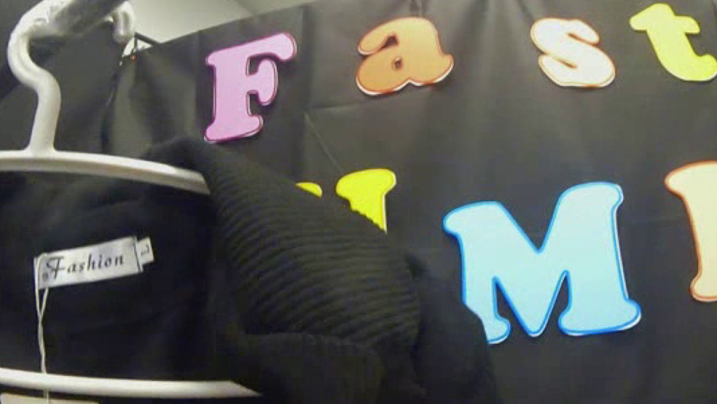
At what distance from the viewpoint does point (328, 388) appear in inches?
4.06

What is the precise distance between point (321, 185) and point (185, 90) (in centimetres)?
56.3

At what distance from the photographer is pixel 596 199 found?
0.722m

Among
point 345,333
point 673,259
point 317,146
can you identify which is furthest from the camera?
point 317,146

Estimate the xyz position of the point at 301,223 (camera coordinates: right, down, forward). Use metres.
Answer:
(-0.017, 0.007, 0.127)

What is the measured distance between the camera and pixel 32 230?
0.491 ft

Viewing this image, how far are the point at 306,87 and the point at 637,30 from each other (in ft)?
2.785

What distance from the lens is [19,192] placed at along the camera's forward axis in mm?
151

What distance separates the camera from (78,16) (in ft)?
0.453

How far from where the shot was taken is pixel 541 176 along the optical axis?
774 mm

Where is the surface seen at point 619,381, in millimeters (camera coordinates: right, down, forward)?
(473, 349, 596)

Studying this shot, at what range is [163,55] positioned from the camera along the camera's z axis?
1.192 meters

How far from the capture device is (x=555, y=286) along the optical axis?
70.1 cm

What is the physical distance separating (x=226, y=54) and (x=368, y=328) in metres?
1.205

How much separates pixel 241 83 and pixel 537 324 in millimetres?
954

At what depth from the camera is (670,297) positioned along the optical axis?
612 millimetres

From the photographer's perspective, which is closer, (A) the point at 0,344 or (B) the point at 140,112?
(A) the point at 0,344

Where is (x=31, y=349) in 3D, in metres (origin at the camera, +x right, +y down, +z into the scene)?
(-0.133, 0.067, 0.128)

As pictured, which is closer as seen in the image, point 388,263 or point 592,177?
point 388,263

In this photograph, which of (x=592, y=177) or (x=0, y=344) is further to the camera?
(x=592, y=177)

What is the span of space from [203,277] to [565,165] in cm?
77.1

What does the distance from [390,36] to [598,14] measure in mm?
545

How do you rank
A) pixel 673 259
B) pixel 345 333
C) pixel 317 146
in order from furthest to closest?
1. pixel 317 146
2. pixel 673 259
3. pixel 345 333
